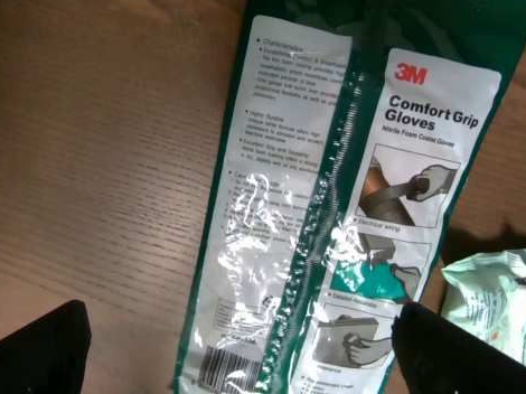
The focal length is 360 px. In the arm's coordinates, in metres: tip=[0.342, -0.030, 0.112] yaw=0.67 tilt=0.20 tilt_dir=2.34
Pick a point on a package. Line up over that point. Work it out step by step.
Package: at (374, 71)
Where the gripper would land: (241, 204)
Gap right in the picture ≈ 0.064 m
Gap up in the picture ≈ 0.070 m
Picture right, in the arm's axes = (cos(yaw), sin(yaw)) = (cos(0.67), sin(0.67)) = (0.784, 0.621)
Picture up, in the arm's axes = (-sin(yaw), cos(yaw)) = (-0.621, 0.784)
Move = gap right · picture right + gap up · picture up = 0.064 · (0.784, 0.621) + 0.070 · (-0.621, 0.784) = (0.007, 0.095) m
Target = tip + move = (0.342, -0.030) + (0.007, 0.095) = (0.349, 0.065) m
Length of the move = √(0.007² + 0.095²) = 0.095 m
Lined up before the move (within 0.02 m)? 0.095 ≥ 0.02, so no
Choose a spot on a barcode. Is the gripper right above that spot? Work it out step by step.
Barcode: at (229, 372)
Where the gripper would land: (241, 204)
Gap right in the picture ≈ -0.006 m
Gap up in the picture ≈ -0.111 m
Picture right, in the arm's axes = (cos(yaw), sin(yaw)) = (cos(0.67), sin(0.67)) = (0.784, 0.621)
Picture up, in the arm's axes = (-sin(yaw), cos(yaw)) = (-0.621, 0.784)
Move = gap right · picture right + gap up · picture up = -0.006 · (0.784, 0.621) + (-0.111) · (-0.621, 0.784) = (0.064, -0.091) m
Target = tip + move = (0.342, -0.030) + (0.064, -0.091) = (0.406, -0.121) m
Length of the move = √(0.064² + (-0.091)²) = 0.111 m
Lined up (within 0.02 m)? 0.111 ≥ 0.02, so no
